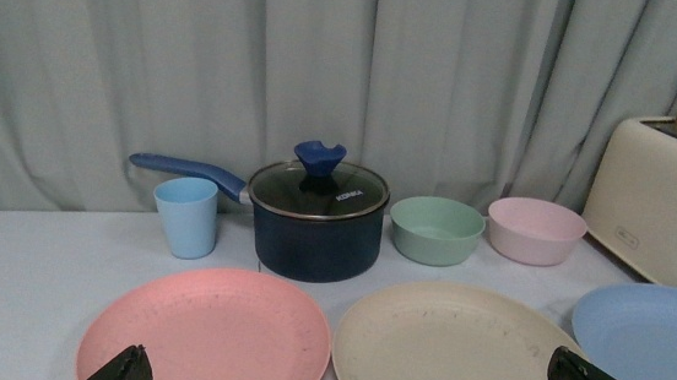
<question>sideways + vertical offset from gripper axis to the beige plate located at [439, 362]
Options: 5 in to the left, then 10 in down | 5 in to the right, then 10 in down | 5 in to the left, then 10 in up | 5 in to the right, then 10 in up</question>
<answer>5 in to the right, then 10 in down</answer>
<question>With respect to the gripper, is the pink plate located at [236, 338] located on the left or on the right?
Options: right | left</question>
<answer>left</answer>
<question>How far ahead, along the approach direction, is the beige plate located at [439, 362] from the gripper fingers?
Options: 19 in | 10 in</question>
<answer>10 in</answer>
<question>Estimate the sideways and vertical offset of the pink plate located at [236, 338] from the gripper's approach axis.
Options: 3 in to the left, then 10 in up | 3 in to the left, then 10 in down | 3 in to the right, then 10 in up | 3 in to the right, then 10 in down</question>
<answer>3 in to the left, then 10 in down</answer>
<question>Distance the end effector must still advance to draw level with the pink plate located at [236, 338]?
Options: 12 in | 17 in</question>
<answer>12 in</answer>
